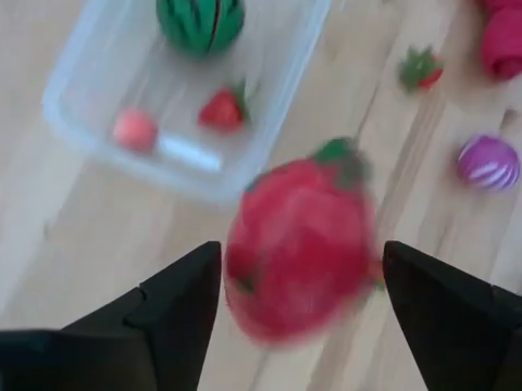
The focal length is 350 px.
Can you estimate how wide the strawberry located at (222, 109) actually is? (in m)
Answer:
Somewhere near 0.036 metres.
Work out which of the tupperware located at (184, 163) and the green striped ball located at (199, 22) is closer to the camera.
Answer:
I'd say the green striped ball.
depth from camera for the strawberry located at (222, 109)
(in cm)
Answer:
Roughly 25.7 centimetres.
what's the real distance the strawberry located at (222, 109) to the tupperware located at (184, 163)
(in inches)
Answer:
Roughly 2.1 inches in a straight line.
